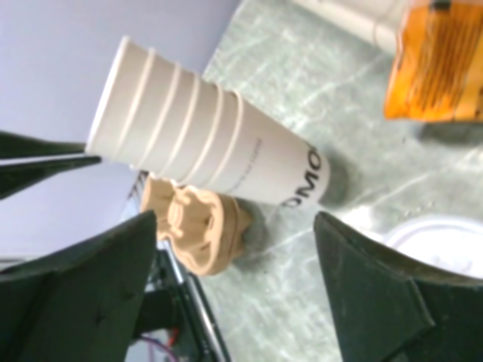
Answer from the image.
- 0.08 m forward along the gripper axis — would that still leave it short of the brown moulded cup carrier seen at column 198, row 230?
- Yes.
